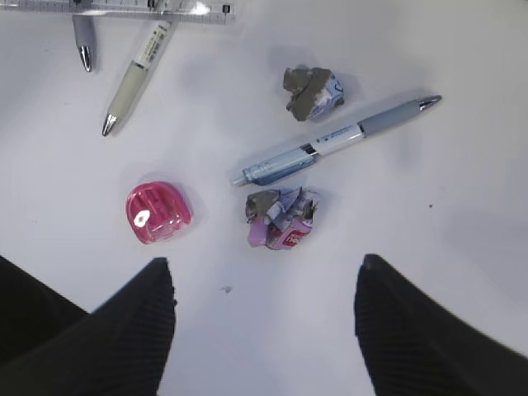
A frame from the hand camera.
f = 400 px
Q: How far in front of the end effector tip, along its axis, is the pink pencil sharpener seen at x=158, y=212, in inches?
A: roughly 5.6 in
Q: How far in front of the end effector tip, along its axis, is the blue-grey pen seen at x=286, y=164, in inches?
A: roughly 6.0 in
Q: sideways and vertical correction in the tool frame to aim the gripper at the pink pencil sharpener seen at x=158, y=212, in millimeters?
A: 66 mm to the left; 57 mm down
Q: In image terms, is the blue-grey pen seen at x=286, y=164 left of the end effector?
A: no
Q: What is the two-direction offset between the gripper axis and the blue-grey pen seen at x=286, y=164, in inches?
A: 0.8 in to the right; 1.1 in down
